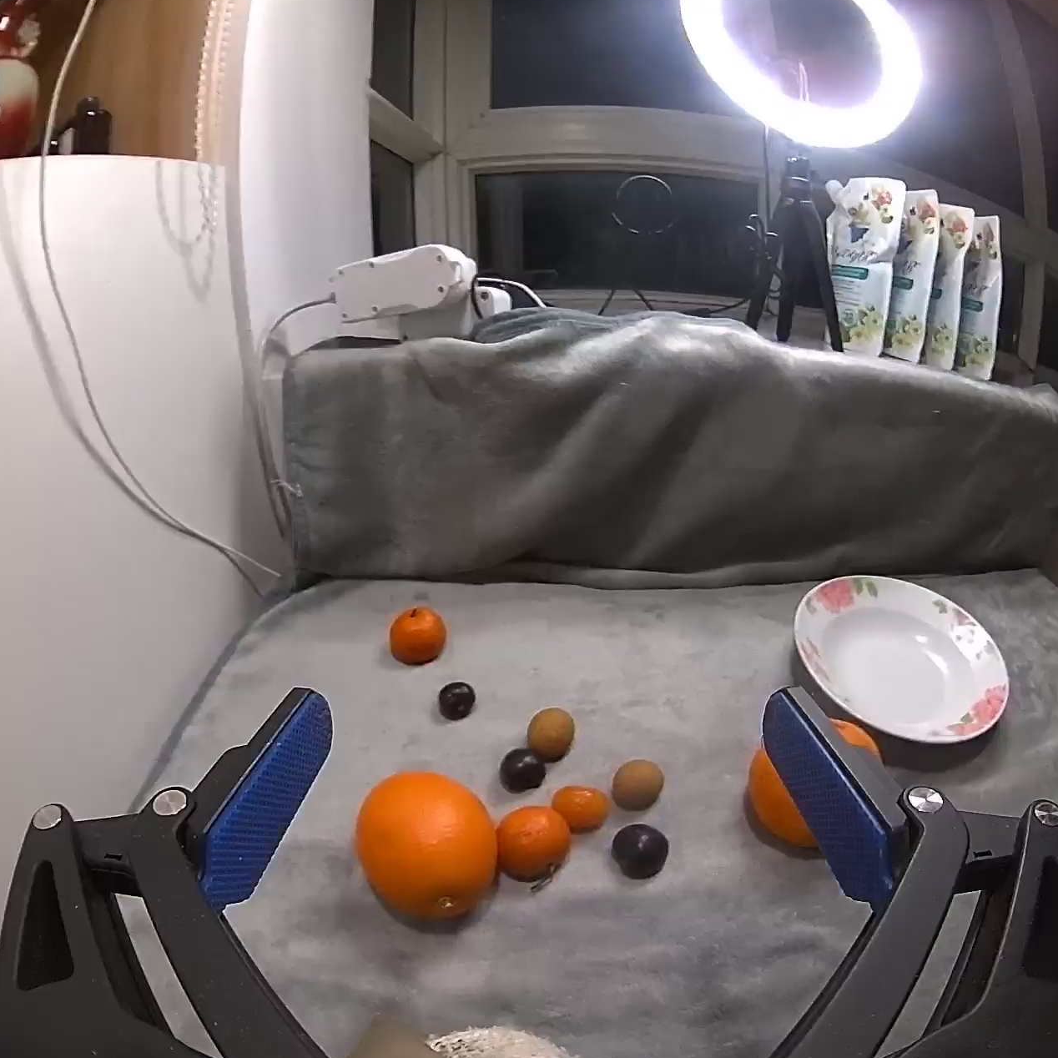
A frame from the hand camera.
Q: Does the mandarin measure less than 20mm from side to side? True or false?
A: False
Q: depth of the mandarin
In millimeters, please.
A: About 343mm
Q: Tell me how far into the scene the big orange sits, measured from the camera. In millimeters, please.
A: About 178mm
